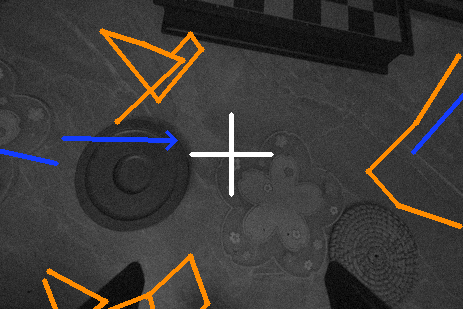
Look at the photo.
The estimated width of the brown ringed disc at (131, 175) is 4 in.
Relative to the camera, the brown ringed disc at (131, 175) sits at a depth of 8 in.
